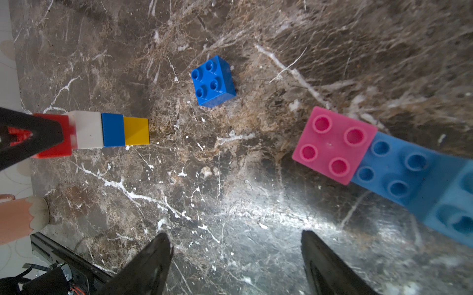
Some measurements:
If you average the pixel positions of the red lego block at 337,137 and the small blue brick at 112,120, is the result to the right or left of the red lego block at 337,137?
[1] right [2] left
2
To place a cup beside the small blue brick at 112,120 on the side away from the red lego block at 337,137, should it go left or right of the small blue brick at 112,120 in the image?
[1] right [2] left
2
